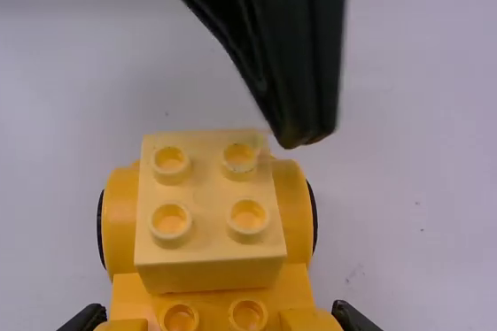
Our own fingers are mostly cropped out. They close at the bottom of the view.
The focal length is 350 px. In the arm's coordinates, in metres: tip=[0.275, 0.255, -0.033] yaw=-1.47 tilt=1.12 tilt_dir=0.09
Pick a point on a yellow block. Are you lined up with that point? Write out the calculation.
Yellow block: at (208, 230)
Where the gripper would land if it went straight down: (217, 322)
Gap right in the image ≈ -0.002 m
Gap up in the image ≈ 0.009 m
Image right, in the arm's axes = (cos(yaw), sin(yaw)) = (cos(-1.47), sin(-1.47)) = (0.101, -0.995)
Image up, in the arm's axes = (-sin(yaw), cos(yaw)) = (0.995, 0.101)
Move = gap right × image right + gap up × image up = -0.002 × (0.101, -0.995) + 0.009 × (0.995, 0.101) = (0.009, 0.003) m
New position = tip + move = (0.275, 0.255) + (0.009, 0.003) = (0.284, 0.258) m
Length of the move = √(0.009² + 0.003²) = 0.009 m
Lined up (within 0.02 m)? 0.009 < 0.02, so yes
